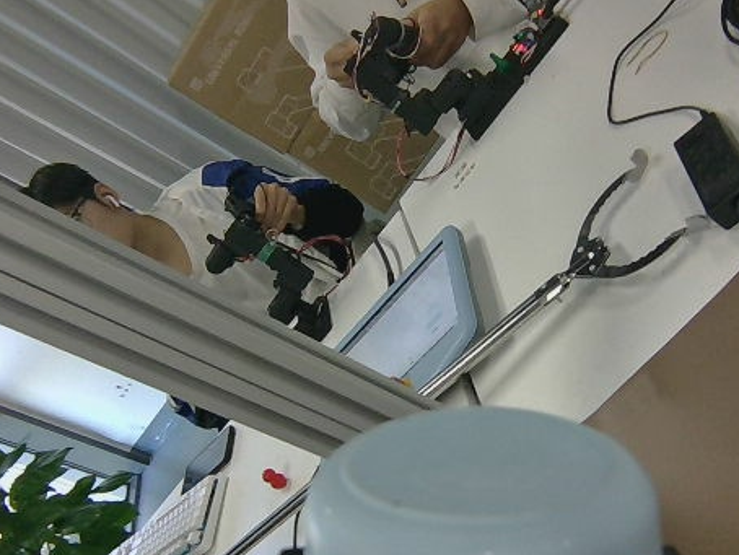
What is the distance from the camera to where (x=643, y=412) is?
0.513m

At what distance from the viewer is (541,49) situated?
1036 mm

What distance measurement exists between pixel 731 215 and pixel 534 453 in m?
0.567

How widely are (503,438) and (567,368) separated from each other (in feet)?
1.987

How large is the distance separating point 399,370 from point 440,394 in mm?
70

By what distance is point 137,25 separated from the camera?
10.205ft

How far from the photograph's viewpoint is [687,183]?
0.693m

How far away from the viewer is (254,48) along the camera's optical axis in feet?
9.140

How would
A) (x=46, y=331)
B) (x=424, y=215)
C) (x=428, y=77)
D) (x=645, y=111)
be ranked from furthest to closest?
1. (x=428, y=77)
2. (x=424, y=215)
3. (x=645, y=111)
4. (x=46, y=331)

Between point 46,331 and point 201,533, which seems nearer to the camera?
point 46,331

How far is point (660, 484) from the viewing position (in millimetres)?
475

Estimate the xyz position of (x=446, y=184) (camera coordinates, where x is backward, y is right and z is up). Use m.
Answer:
(-1.102, 0.113, 0.135)

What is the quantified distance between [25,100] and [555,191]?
288.6 centimetres

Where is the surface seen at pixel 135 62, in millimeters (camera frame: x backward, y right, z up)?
(-3176, -942, 869)

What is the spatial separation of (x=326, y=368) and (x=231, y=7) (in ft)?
8.257

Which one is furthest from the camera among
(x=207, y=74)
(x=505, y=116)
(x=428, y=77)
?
(x=207, y=74)

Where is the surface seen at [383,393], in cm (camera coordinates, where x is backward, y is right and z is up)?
(-48.0, 0.9, -7.4)

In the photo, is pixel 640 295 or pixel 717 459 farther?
pixel 640 295

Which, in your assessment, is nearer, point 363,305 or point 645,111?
point 645,111

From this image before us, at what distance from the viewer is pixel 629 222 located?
73.4cm

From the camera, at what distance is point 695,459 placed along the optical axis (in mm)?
462

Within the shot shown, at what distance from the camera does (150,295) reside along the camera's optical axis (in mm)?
416

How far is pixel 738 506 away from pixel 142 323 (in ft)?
1.167
